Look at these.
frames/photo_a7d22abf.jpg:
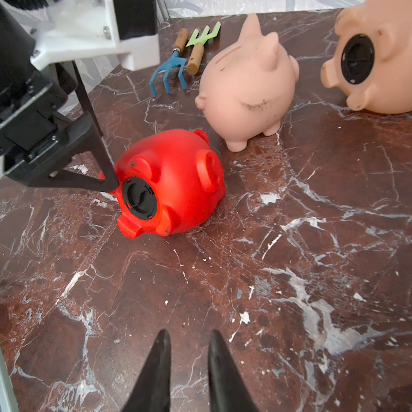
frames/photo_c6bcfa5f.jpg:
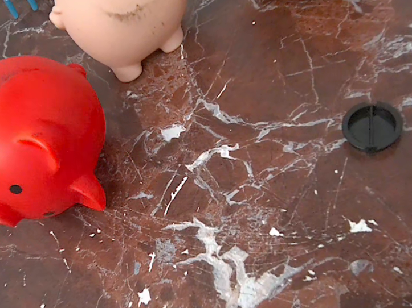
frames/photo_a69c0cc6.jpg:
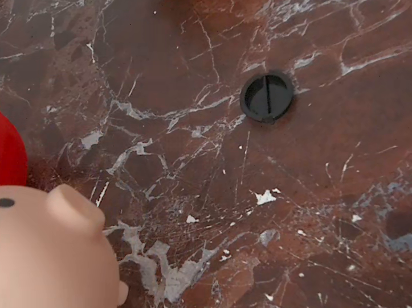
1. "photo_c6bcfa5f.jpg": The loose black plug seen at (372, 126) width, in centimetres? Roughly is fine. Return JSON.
{"answer_cm": 4}
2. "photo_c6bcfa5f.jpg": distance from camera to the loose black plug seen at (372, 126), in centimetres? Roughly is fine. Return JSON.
{"answer_cm": 25}
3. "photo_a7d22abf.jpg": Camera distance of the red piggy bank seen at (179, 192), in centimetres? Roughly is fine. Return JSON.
{"answer_cm": 21}
